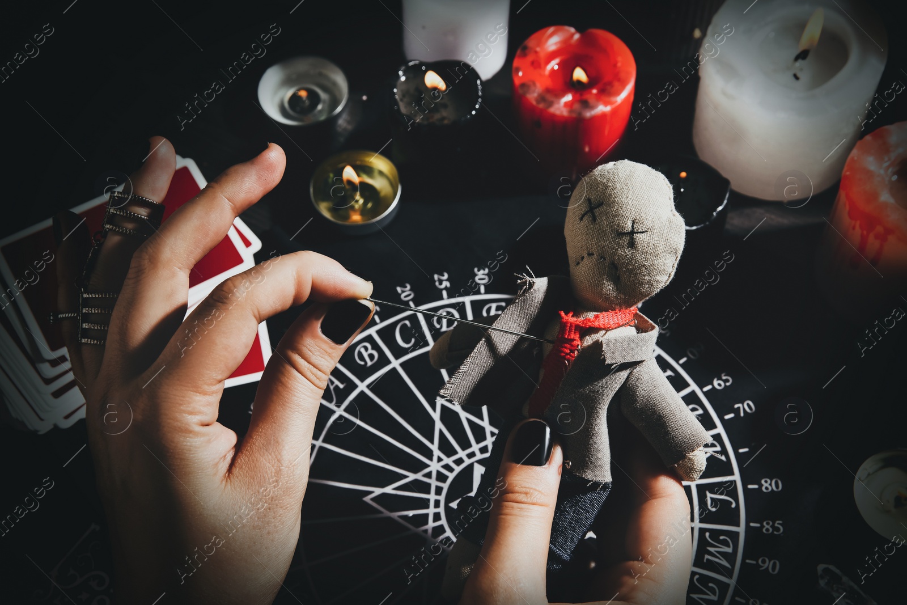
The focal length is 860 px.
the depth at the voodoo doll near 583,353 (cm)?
Around 30.4 cm.
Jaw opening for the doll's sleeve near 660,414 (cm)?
Around 1.9 cm.
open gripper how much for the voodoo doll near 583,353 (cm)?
Around 9.9 cm.
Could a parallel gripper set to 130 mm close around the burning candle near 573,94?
Yes.
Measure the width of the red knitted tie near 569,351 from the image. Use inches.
Around 0.4 in.
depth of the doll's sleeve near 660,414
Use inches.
Around 12.4 in.
